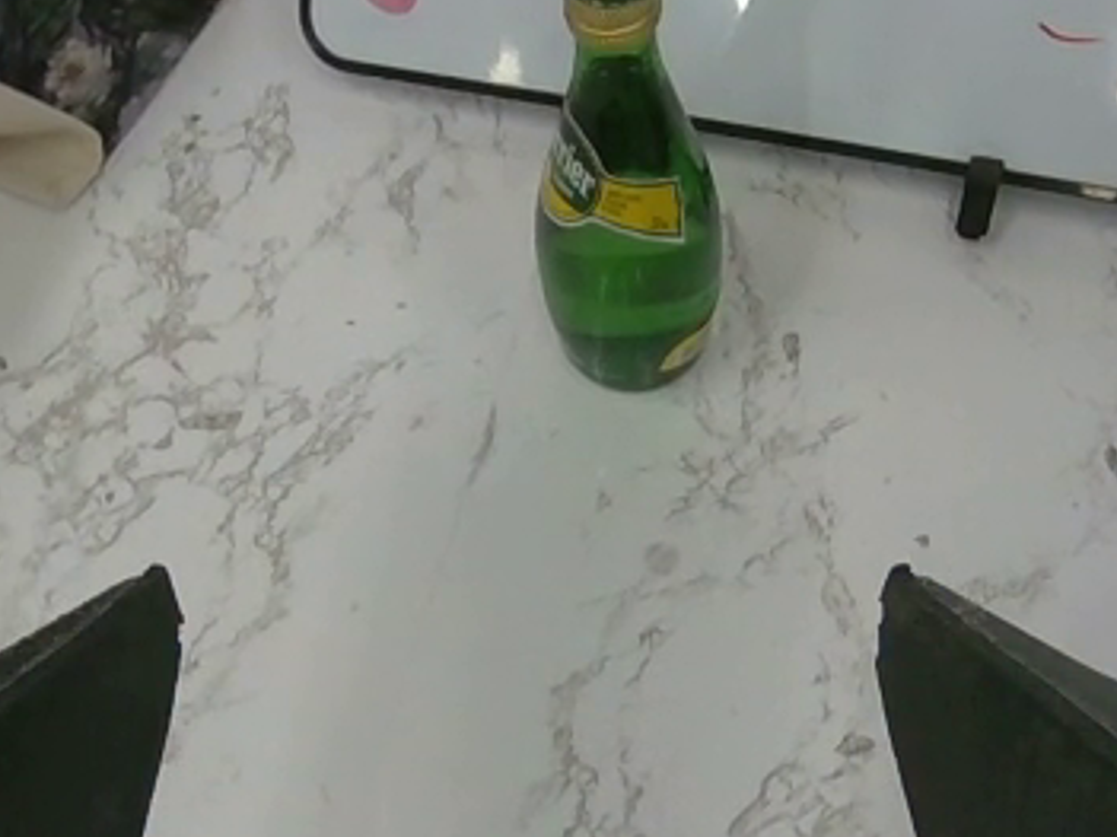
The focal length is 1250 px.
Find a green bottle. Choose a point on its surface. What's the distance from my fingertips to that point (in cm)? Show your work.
Where the fingertips would meet: at (522, 609), depth ≈ 14.9 cm
Green bottle: at (625, 195), depth ≈ 40.1 cm
Forward = object depth − fingertip depth = 40.1 − 14.9 = 25.2 cm
Right of the fingertips ≈ 3.0 cm
Down from the fingertips ≈ -9.8 cm
Straight-line distance = √(forward² + right² + down²) = √(25.2² + 3.0² + (-9.8)²) = 27.2 cm
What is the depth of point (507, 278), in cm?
53.4
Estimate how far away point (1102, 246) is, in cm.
51.2
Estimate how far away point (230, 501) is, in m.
0.496
